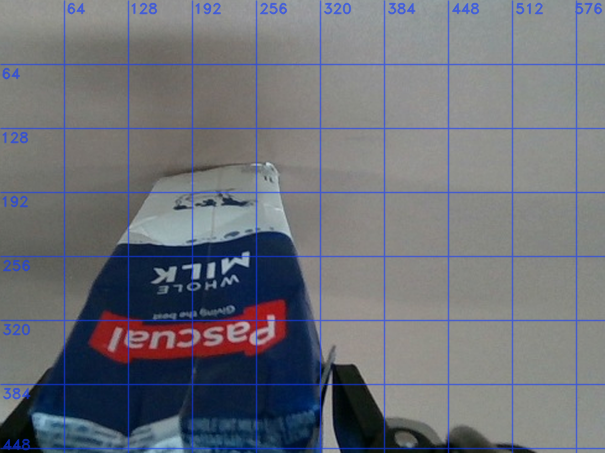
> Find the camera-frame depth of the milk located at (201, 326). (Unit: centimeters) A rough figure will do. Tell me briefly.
The milk located at (201, 326) sits about 14 cm away.
